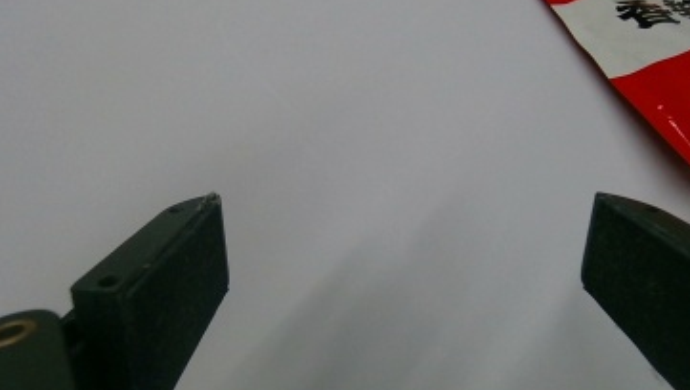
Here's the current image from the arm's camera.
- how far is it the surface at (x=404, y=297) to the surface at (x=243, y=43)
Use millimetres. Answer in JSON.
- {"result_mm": 153}
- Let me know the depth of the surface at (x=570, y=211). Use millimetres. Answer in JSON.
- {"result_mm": 151}
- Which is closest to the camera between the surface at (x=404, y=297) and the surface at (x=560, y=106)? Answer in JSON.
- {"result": "surface at (x=404, y=297)"}
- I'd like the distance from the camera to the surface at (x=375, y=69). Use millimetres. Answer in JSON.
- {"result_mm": 198}
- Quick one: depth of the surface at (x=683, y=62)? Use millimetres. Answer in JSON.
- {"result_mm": 168}
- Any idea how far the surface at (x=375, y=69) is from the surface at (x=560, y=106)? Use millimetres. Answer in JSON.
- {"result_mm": 85}
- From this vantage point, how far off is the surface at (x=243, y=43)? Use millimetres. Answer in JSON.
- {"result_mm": 214}
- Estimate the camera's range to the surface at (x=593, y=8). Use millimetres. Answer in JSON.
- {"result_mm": 201}
